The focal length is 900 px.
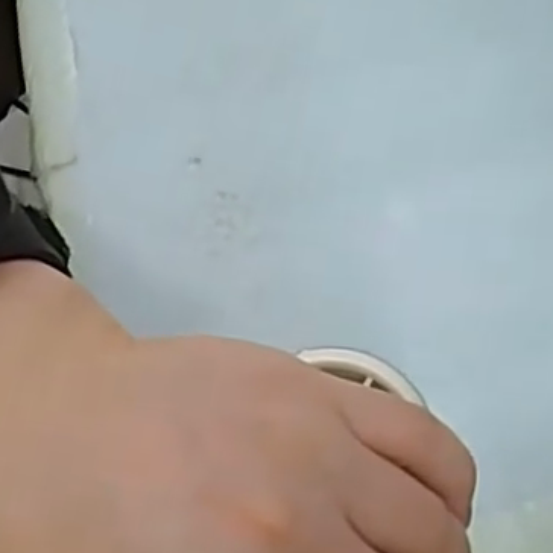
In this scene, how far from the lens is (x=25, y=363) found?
0.231 m

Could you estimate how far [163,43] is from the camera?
15.01 inches

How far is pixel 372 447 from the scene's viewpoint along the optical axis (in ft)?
0.738

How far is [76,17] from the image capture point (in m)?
0.385

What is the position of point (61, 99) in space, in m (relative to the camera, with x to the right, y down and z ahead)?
(-0.087, -0.072, 0.369)

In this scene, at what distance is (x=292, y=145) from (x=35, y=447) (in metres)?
0.173

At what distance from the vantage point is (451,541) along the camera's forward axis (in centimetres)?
23.5

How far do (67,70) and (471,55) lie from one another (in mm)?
167

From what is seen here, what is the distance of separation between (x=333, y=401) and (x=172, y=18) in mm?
223

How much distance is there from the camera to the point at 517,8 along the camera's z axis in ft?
1.206

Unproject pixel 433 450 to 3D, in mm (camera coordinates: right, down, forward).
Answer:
(41, 45, 234)

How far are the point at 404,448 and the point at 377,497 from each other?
0.051 feet

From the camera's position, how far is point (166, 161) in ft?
1.161

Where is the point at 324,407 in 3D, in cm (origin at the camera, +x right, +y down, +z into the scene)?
(1.2, 3.1, 22.0)

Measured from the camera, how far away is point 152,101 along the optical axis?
14.48 inches

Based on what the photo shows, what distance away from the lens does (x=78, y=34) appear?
383 millimetres

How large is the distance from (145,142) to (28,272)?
0.395 feet
